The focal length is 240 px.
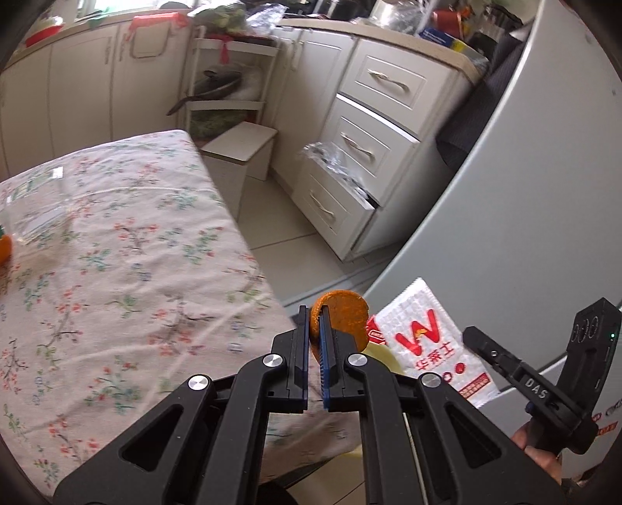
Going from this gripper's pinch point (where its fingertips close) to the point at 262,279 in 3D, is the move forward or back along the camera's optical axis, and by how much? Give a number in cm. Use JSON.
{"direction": "forward", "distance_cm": 8.4}

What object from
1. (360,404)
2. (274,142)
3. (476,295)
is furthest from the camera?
(274,142)

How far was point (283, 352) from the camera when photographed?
8.6 cm

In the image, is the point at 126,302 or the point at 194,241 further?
the point at 194,241

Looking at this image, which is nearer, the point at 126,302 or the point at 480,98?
the point at 126,302

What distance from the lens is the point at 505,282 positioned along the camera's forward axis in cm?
29.5

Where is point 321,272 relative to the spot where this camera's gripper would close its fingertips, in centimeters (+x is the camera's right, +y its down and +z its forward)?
(4.4, 3.4, 69.5)

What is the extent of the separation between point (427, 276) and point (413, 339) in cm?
25.4

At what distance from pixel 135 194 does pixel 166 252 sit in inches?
4.43

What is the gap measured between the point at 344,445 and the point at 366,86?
2.506ft

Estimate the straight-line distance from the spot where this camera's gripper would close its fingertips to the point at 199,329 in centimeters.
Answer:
9.3

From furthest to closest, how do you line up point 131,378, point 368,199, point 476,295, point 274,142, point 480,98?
point 274,142 > point 368,199 > point 480,98 > point 476,295 > point 131,378

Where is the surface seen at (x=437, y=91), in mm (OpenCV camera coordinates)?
(299, -376, 405)

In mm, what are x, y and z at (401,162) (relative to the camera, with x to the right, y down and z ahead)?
(238, -232, 552)

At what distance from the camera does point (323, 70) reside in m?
0.65

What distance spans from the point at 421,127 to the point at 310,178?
421 millimetres

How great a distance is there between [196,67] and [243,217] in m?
0.67

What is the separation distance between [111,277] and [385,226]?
0.73 m

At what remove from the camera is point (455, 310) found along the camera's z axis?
1.257 feet

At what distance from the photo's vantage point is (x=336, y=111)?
2.197 ft

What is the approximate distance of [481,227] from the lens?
31.7cm

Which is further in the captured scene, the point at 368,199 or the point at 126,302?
the point at 368,199

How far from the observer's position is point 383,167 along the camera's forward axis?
0.60 m

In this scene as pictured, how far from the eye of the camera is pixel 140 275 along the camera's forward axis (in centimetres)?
17.5

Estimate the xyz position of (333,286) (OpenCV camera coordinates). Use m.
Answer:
(0.083, 0.115, 0.801)

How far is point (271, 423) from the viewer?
13.0 centimetres

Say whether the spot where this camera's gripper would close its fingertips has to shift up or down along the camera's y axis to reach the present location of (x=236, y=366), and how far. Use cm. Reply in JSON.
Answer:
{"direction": "down", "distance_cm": 4.7}
